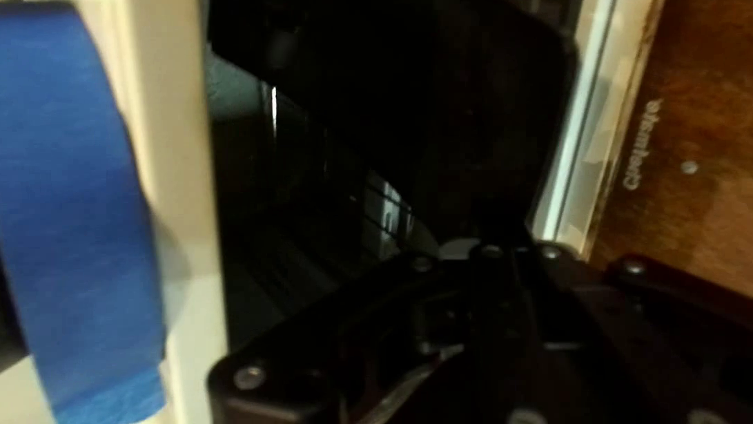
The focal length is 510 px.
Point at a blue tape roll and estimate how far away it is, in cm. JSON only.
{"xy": [83, 203], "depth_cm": 10.4}
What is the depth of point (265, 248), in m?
0.35
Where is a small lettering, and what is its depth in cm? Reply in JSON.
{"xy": [641, 148], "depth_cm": 20.2}
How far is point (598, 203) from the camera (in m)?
0.22
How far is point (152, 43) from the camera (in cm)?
9.8
